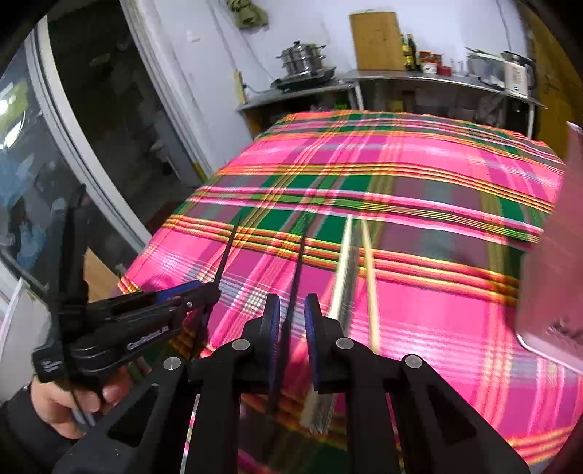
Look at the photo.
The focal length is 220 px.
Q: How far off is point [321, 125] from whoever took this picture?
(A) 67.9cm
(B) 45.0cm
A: B
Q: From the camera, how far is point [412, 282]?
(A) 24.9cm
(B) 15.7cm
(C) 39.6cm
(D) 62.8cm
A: B
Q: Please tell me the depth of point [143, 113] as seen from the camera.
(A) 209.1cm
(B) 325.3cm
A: A
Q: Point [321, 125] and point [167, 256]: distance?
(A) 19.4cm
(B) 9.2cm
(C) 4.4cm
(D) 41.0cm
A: D
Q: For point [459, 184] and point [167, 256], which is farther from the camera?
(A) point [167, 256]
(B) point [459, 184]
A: A
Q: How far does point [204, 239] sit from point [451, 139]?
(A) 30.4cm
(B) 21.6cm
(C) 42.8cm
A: C
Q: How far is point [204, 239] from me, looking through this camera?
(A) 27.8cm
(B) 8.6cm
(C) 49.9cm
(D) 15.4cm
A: A
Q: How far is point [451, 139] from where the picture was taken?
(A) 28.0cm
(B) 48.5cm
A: A
